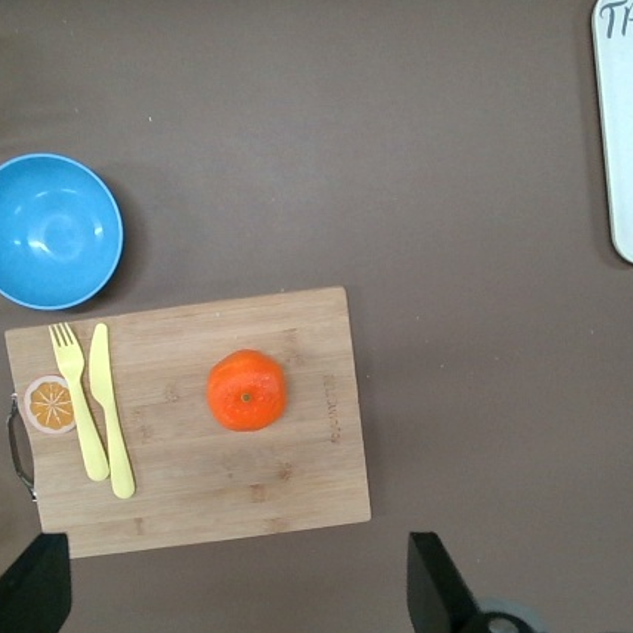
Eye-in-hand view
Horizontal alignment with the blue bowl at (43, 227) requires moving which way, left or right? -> left
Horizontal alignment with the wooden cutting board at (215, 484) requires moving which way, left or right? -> left
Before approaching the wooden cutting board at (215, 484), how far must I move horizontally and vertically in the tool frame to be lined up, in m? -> left by 0.05 m, down by 0.13 m
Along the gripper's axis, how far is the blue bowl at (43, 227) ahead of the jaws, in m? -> 0.38 m
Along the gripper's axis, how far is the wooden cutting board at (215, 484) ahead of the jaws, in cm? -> 39 cm
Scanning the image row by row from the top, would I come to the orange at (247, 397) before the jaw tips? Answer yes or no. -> yes
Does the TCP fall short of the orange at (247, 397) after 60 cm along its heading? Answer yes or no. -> no
